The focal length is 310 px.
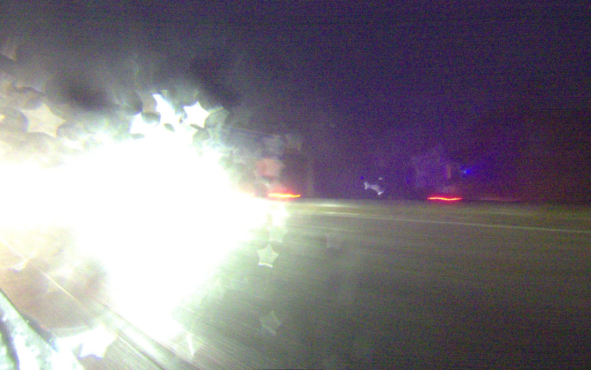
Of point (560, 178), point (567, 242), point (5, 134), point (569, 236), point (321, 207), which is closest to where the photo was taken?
point (5, 134)

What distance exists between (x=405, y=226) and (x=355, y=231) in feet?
7.26

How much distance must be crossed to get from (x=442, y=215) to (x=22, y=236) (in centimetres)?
1541

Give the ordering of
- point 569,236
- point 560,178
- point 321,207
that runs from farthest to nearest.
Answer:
point 560,178 → point 321,207 → point 569,236

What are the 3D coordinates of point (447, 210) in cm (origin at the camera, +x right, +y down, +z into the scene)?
(651, 106, 1275)

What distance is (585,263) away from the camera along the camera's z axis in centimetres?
574

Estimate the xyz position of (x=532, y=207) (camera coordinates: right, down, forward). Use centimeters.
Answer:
(863, 81, 1095)

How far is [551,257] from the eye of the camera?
6.15 m

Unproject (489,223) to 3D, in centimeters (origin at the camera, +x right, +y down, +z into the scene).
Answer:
(748, 146, 1155)

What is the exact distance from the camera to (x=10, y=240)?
917cm

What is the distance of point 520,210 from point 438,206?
2.77 metres

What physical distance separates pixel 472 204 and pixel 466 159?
5868 cm

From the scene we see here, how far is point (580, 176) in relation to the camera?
1255 inches

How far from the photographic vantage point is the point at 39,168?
3416mm

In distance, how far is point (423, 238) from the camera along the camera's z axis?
28.2ft

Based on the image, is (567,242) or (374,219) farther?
(374,219)

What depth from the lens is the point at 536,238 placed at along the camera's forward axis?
817 cm

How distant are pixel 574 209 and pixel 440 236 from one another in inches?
212

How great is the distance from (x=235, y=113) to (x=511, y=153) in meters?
39.8

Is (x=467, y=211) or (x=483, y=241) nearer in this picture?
(x=483, y=241)

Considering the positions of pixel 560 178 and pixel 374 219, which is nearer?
pixel 374 219

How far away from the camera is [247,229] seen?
10.8m

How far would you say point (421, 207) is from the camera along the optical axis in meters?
13.5
